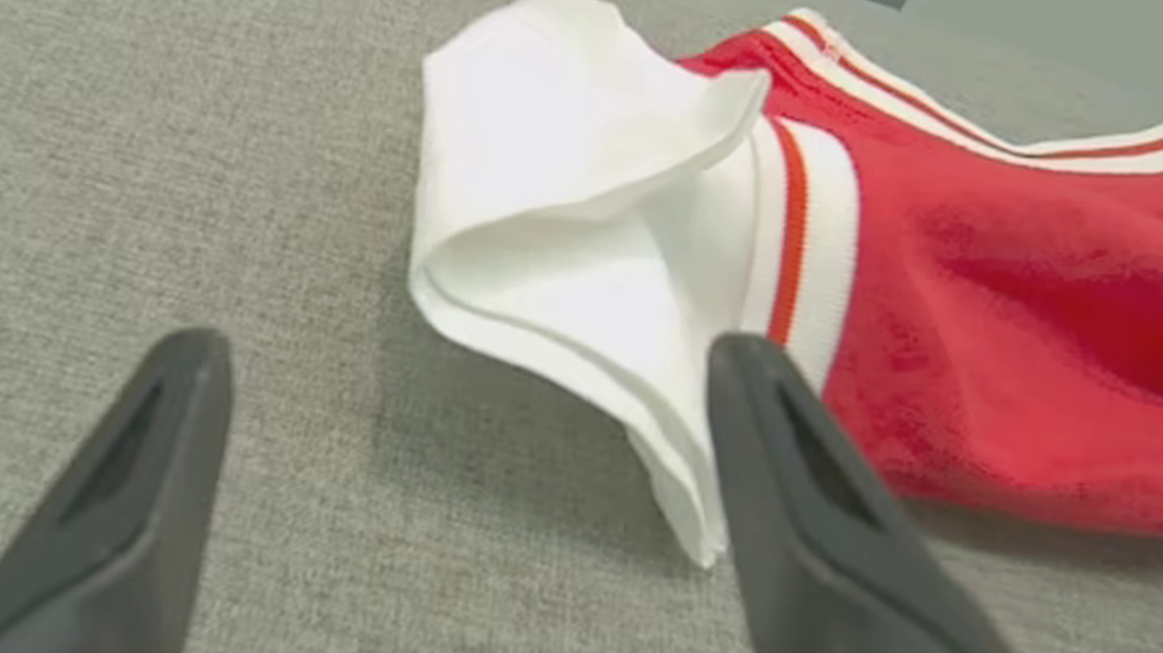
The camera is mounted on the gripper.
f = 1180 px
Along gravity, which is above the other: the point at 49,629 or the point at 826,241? the point at 49,629
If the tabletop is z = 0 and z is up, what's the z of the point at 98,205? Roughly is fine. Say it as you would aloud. zero centimetres
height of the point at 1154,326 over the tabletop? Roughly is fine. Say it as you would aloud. three centimetres
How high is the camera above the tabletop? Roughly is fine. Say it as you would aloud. fifteen centimetres
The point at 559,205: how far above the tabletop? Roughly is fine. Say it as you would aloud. five centimetres
